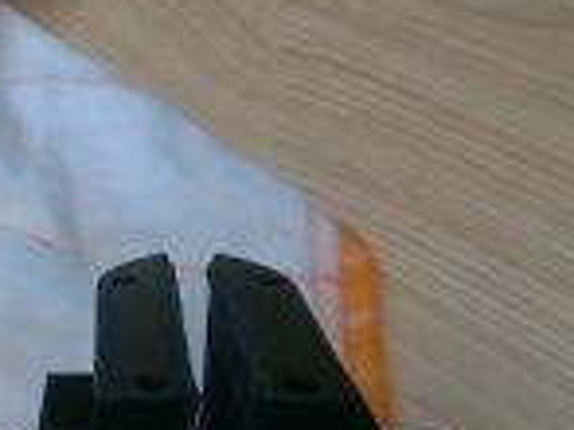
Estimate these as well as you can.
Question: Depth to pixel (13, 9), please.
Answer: I'd estimate 190 mm.

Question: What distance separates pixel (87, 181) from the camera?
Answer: I'd estimate 159 mm.

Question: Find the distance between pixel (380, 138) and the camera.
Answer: It's 184 mm away.

